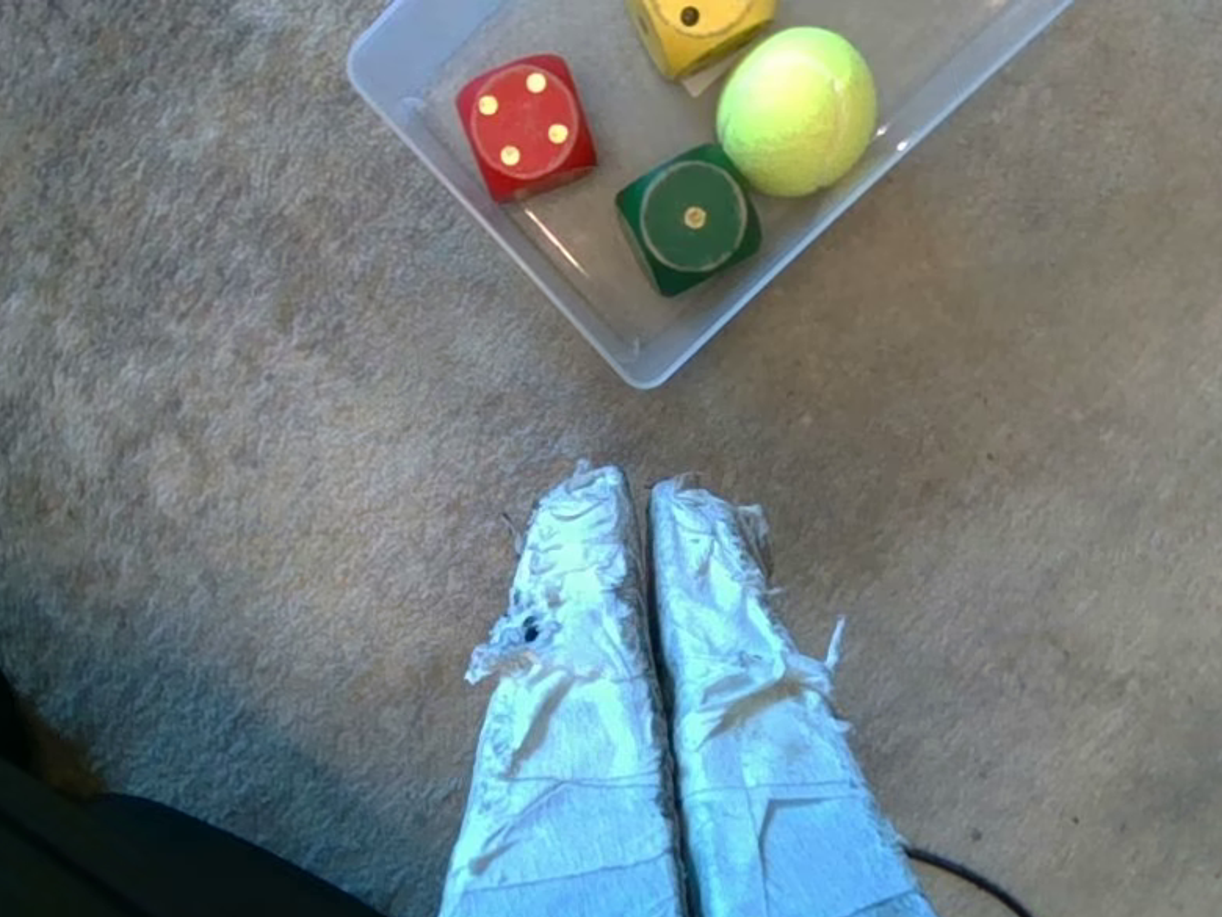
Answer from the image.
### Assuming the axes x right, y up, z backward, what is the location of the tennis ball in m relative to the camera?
(0.099, 0.184, -0.402)

